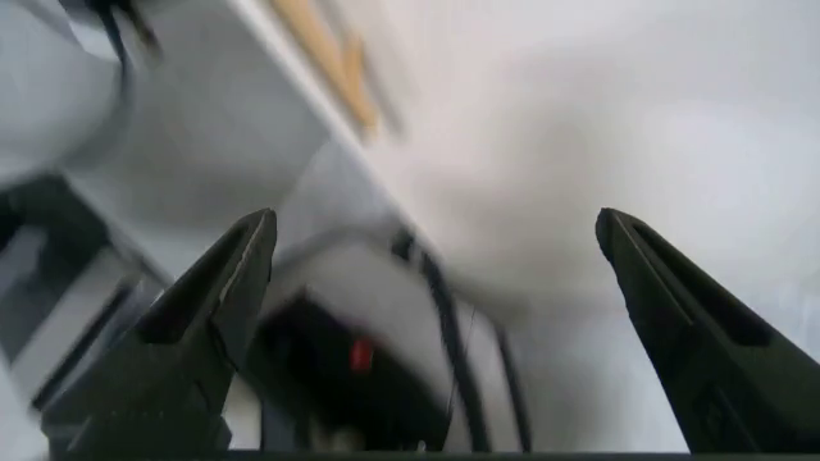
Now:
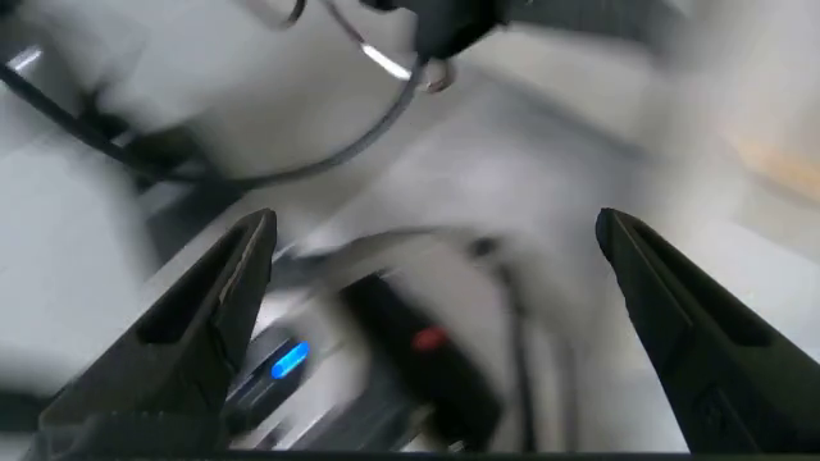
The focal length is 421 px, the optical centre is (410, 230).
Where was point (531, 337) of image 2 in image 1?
[466, 331]
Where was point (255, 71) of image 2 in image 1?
[92, 113]
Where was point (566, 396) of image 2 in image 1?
[508, 387]
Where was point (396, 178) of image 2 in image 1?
[311, 179]
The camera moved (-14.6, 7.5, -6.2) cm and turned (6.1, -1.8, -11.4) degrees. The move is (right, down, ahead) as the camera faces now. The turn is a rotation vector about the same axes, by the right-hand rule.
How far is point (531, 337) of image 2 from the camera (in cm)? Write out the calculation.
Match in image 1: (466, 331)
Lens distortion: small
With the camera's turn undone = (466, 331) rotated by (-6.1, 1.8, 11.4) degrees = (455, 391)
Parallax in x = 455 - 531 = -76 px
Pixels from centre = 455 - 410 = 45 px
Depth = (focal length * move right - pixels from centre * move ahead) / parallax = (421 * (-14.6) - 45 * (-6.2)) / (-76) = (-6146.6 - (-279)) / (-76) = -5867.6 / (-76) = 77.2 cm
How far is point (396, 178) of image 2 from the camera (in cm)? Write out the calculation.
Match in image 1: (311, 179)
Lens distortion: small
With the camera's turn undone = (311, 179) rotated by (-6.1, 1.8, 11.4) degrees = (333, 207)
Parallax in x = 333 - 396 = -63 px
Pixels from centre = 333 - 410 = -77 px
Depth = (focal length * move right - pixels from centre * move ahead) / parallax = (421 * (-14.6) - (-77) * (-6.2)) / (-63) = (-6146.6 - 477.4) / (-63) = -6624 / (-63) = 105.1 cm
